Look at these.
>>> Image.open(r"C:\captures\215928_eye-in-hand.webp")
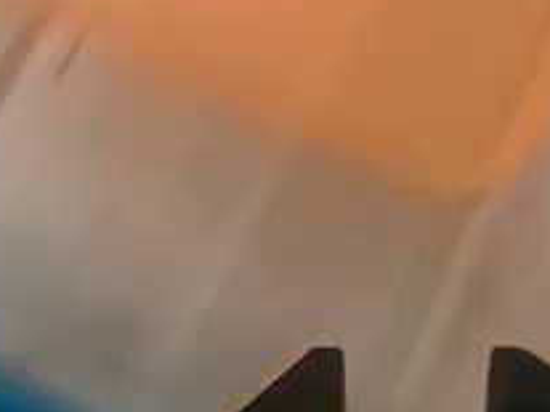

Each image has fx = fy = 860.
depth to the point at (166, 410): 9.7 inches
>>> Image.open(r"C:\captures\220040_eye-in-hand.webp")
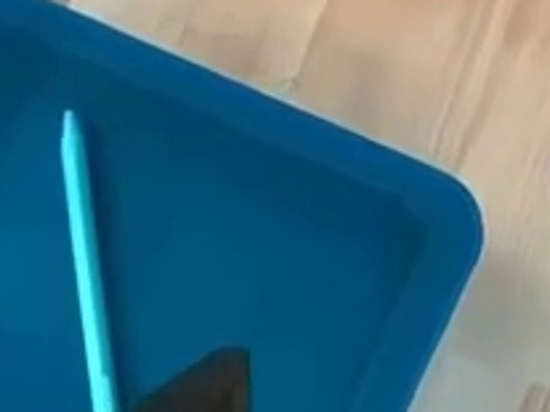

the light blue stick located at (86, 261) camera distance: 12.5 inches
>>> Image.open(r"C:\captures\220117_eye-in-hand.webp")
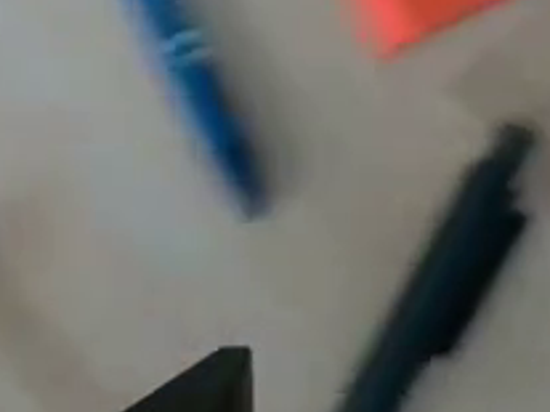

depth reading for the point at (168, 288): 6.3 inches
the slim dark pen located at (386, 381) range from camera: 5.9 inches
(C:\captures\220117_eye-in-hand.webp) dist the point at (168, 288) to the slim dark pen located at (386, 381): 1.7 inches
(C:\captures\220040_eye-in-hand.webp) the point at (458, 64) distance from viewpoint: 12.3 inches
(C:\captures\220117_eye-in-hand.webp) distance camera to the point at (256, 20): 6.1 inches
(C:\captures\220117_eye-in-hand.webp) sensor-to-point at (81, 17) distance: 6.3 inches
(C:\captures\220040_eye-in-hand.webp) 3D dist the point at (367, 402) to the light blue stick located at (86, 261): 4.5 inches
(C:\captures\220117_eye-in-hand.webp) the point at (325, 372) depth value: 6.1 inches
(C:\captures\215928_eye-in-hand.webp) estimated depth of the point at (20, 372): 10.0 inches
